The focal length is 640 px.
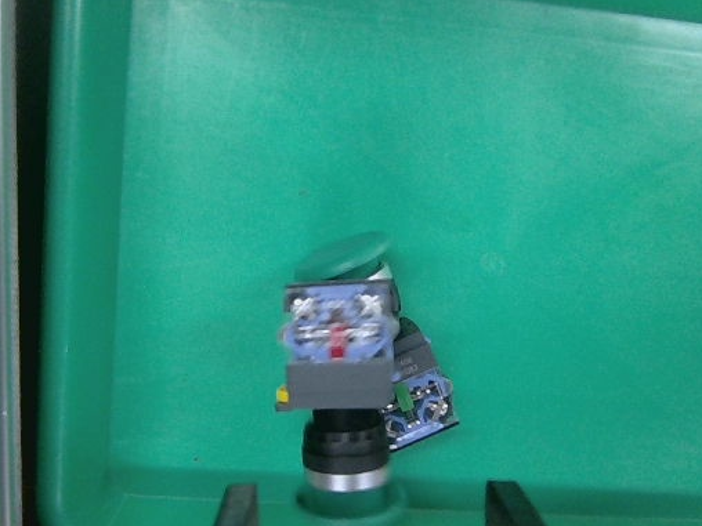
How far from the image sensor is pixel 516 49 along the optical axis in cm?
25.7

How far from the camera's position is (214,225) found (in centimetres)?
24.9

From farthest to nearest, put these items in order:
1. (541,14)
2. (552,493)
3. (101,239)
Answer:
(552,493) > (541,14) > (101,239)

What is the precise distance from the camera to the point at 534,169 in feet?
0.863

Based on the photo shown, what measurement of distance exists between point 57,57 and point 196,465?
16.3 cm

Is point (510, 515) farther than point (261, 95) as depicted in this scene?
No

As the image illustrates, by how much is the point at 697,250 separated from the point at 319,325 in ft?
0.554

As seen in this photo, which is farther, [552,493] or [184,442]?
[552,493]

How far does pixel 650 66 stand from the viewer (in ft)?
0.869

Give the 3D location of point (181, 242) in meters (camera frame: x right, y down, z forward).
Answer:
(-0.066, -0.008, 0.248)

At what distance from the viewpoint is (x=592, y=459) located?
0.279 meters

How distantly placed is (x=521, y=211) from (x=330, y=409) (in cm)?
11.5

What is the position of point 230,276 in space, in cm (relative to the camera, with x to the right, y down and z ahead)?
(-4.8, 0.5, 25.1)

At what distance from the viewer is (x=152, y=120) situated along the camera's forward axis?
0.241m

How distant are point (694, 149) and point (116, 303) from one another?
241mm

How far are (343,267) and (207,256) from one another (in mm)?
56

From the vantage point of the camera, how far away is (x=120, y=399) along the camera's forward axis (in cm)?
25.0

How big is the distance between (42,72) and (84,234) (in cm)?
5.8

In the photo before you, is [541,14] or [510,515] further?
[541,14]

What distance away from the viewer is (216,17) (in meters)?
0.240

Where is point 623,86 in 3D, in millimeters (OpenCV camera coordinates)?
(109, -71, 264)

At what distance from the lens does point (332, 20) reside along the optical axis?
24.6 centimetres

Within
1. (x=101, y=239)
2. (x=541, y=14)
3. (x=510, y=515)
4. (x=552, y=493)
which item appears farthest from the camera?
(x=552, y=493)
